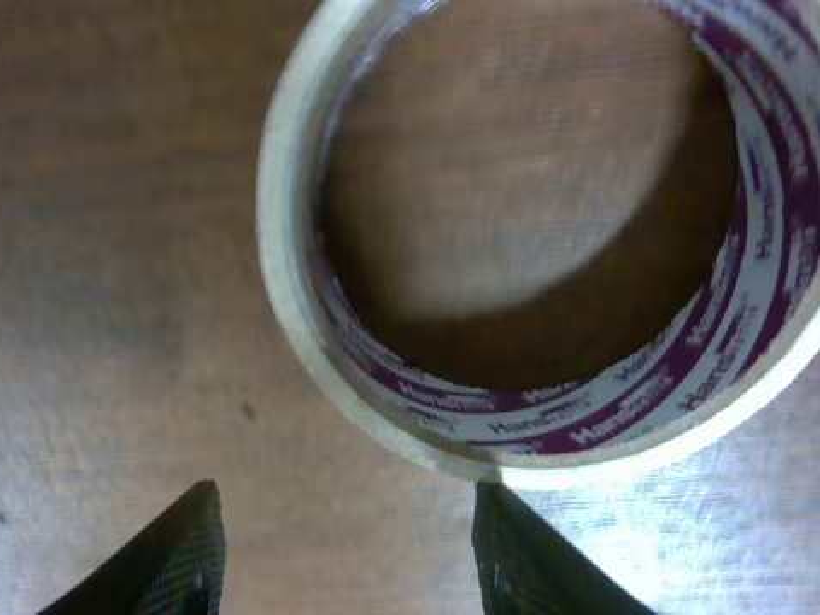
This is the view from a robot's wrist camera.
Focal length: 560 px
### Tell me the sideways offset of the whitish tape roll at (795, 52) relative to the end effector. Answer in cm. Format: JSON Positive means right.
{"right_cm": 6.4}

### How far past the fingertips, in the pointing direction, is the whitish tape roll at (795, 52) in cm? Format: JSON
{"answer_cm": 1.6}

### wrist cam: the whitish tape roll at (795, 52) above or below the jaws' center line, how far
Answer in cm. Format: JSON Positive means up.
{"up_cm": 7.2}

